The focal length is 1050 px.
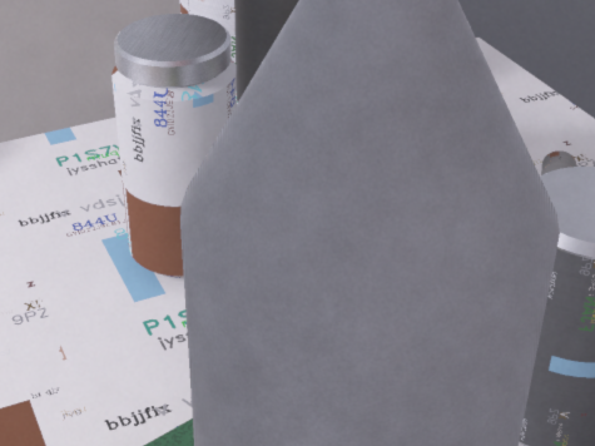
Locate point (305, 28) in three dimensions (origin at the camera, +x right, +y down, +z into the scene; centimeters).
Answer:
(0.1, -4.0, 21.3)

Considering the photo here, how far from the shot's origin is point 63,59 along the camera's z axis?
977mm

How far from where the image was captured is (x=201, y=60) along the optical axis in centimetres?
52.0

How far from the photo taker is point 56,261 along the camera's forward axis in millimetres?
609

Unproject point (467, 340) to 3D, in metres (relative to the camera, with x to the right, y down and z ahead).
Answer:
(0.035, 0.024, 0.220)

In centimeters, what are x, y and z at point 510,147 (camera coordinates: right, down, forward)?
(4.5, -1.6, 22.5)

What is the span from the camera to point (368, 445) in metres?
0.232

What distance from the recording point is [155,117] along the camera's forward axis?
530mm

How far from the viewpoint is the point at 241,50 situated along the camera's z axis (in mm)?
426

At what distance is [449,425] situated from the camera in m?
0.234

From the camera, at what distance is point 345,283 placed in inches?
8.36

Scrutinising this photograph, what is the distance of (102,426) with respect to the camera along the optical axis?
1.651 feet
